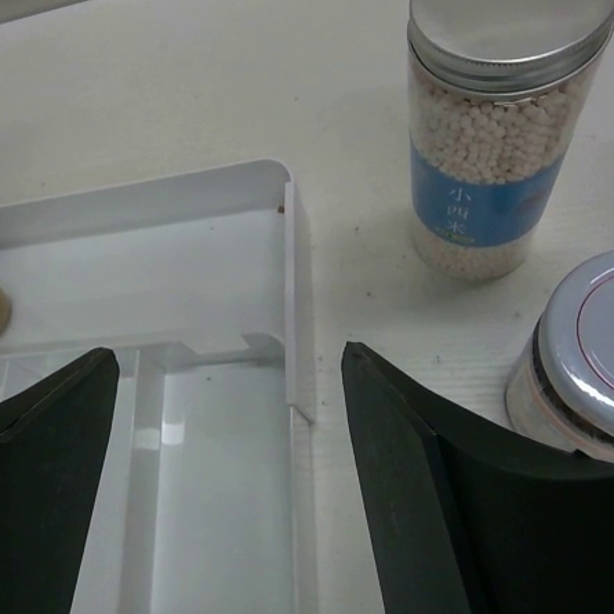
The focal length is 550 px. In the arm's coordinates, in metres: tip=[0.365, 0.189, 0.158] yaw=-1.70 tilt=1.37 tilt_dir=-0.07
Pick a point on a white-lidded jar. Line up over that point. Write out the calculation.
White-lidded jar: at (598, 378)
Spot straight below the gripper: (322, 453)
Offset right in the image ≈ 0.100 m
Offset up in the image ≈ -0.003 m
Image right, in the arm's axes = (cos(yaw), sin(yaw)) = (cos(-1.70), sin(-1.70)) = (-0.129, -0.992)
Image up, in the arm's axes = (-sin(yaw), cos(yaw)) = (0.992, -0.129)
Move = offset right * image right + offset up * image up = 0.100 * (-0.129, -0.992) + (-0.003) * (0.992, -0.129) = (-0.016, -0.099) m
Goal = tip + move = (0.365, 0.189) + (-0.016, -0.099) = (0.349, 0.090) m
Length of the move = sqrt((-0.016)^2 + (-0.099)^2) = 0.100 m
Lined up to begin with (within 0.02 m)? 0.100 >= 0.02, so no
